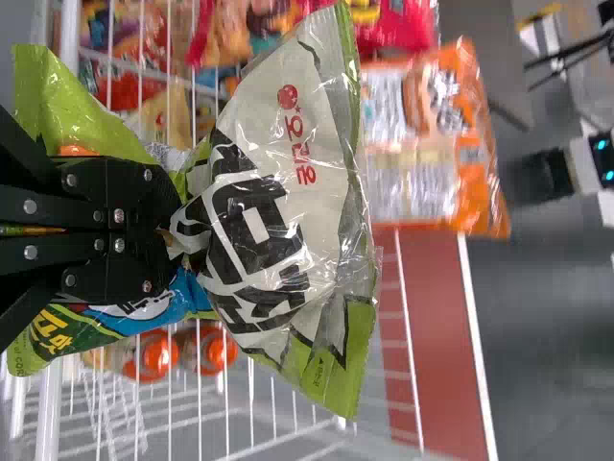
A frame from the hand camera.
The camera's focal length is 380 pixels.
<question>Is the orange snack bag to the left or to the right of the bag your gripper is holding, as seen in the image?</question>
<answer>Right</answer>
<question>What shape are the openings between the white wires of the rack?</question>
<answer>They are long, narrow and roughly rectangular.</answer>
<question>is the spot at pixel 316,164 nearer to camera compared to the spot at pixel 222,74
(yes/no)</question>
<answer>yes</answer>
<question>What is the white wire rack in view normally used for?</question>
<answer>It is normally used for holding and displaying goods such as snacks.</answer>
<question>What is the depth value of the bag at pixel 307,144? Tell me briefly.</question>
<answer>Approximately 14.8 cm.</answer>
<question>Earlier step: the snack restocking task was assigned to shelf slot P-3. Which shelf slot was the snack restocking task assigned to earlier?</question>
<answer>It was assigned to shelf slot P-3.</answer>
